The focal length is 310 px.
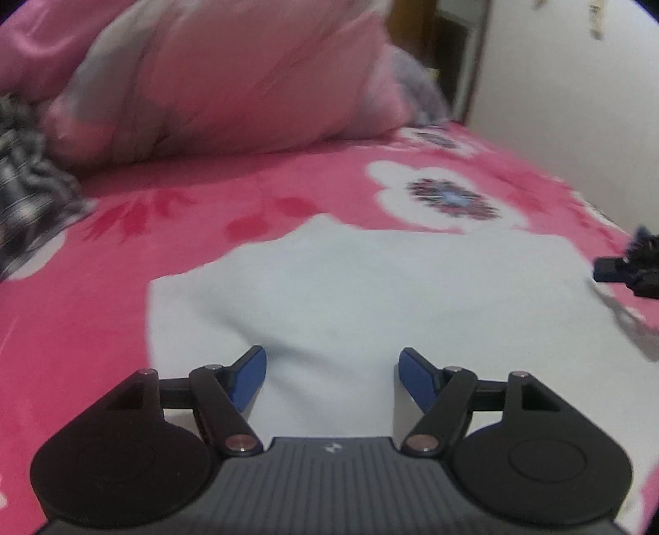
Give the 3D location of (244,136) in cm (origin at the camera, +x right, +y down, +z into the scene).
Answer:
(-12.2, -20.4, 38.6)

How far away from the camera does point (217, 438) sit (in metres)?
0.06

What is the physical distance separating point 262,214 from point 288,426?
224mm

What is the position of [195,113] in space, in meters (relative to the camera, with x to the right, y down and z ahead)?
(-0.171, -0.211, 0.320)

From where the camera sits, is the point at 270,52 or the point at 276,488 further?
the point at 270,52

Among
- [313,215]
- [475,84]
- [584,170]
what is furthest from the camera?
[475,84]

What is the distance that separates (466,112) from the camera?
1.85m

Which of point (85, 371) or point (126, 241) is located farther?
point (126, 241)

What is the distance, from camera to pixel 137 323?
0.17 meters

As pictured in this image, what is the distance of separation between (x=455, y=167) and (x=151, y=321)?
55.3cm

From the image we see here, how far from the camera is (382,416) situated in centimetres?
13.5

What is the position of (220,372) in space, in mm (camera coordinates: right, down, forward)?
(-40, 33, 102)

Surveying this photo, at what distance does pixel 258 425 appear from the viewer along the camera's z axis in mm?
124

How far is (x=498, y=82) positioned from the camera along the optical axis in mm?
1460

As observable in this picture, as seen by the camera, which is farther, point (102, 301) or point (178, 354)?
point (102, 301)

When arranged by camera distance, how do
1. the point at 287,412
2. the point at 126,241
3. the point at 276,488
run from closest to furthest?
the point at 276,488, the point at 287,412, the point at 126,241

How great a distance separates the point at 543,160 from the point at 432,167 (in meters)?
1.39

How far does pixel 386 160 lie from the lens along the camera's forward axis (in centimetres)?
47.7

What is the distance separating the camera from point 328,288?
7.56 inches

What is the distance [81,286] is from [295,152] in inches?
14.13

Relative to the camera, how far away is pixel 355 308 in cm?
18.4

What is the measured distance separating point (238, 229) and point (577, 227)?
1.885 feet

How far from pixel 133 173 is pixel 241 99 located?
18.5 centimetres
